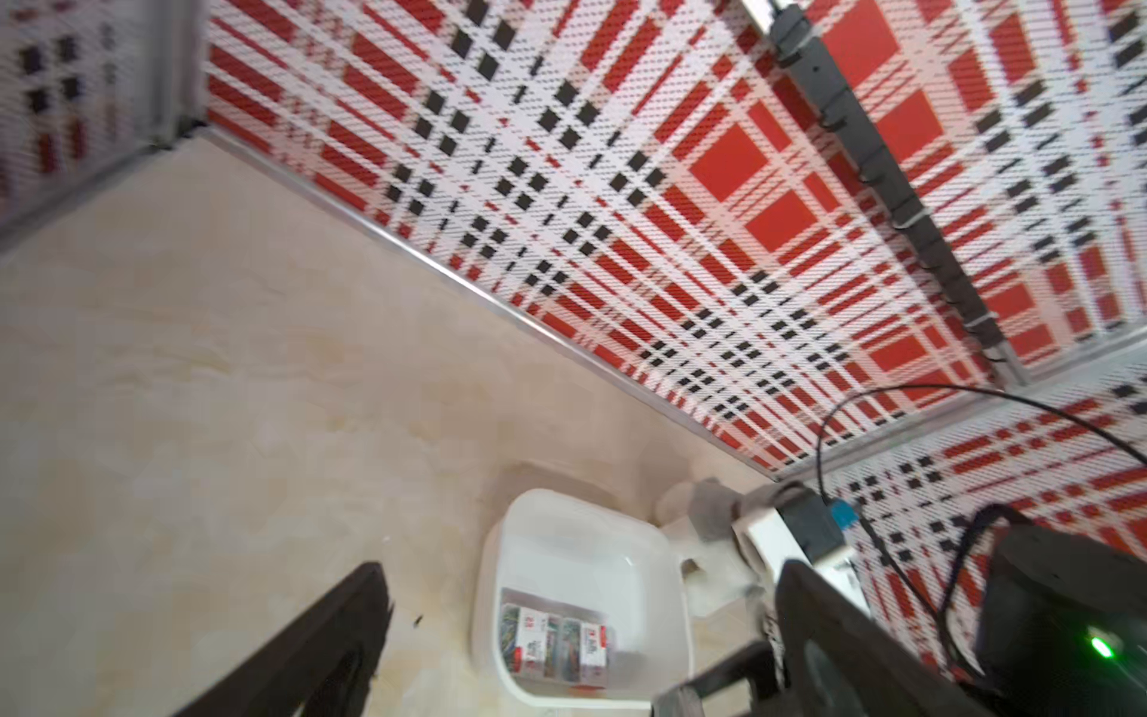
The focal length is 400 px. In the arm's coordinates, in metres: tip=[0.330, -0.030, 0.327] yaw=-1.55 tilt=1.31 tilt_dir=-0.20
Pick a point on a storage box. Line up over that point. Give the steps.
Storage box: at (583, 541)
Going straight down, the gripper lands at: (289, 701)
Error right in the image ≈ 0.245 m
Error up in the image ≈ 0.151 m
Image right, in the arm's axes = (cos(yaw), sin(yaw)) = (cos(-1.55), sin(-1.55)) = (0.021, -1.000)
Image up, in the arm's axes = (-sin(yaw), cos(yaw)) = (1.000, 0.021)
Move = error right × image right + error up × image up = 0.245 × (0.021, -1.000) + 0.151 × (1.000, 0.021) = (0.156, -0.242) m
Target = tip + move = (0.330, -0.030) + (0.156, -0.242) = (0.486, -0.272) m
Length of the move = √(0.156² + (-0.242)²) = 0.288 m
Lined up to begin with (within 0.02 m)? 0.288 ≥ 0.02, so no
